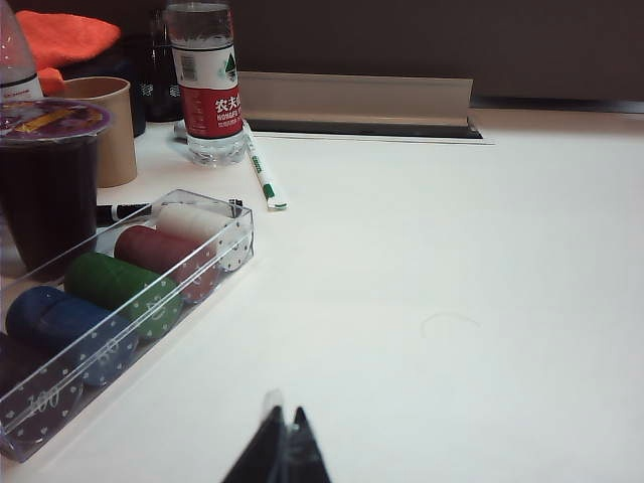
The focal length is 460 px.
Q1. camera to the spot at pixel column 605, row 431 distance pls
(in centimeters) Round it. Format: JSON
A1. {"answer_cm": 25}

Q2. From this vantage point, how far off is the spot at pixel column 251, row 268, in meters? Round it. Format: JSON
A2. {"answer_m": 0.36}

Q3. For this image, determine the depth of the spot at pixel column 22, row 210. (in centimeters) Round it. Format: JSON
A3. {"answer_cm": 30}

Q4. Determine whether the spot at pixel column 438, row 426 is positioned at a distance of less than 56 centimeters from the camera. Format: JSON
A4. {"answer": true}

